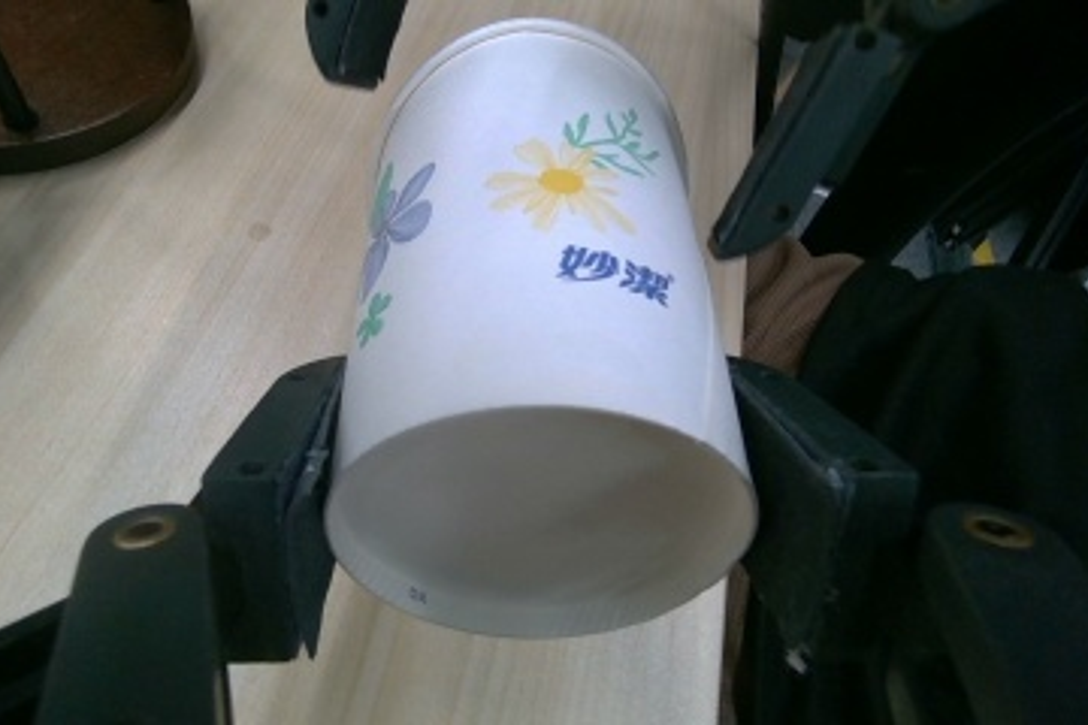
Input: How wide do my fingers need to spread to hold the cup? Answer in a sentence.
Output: The cup is roughly 1.7 inches across.
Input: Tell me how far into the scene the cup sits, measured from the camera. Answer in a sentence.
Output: In camera coordinates, the cup has a depth of 2.5 inches.
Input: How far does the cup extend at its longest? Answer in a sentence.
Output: A ruler laid along the cup would read about 3.5 inches.
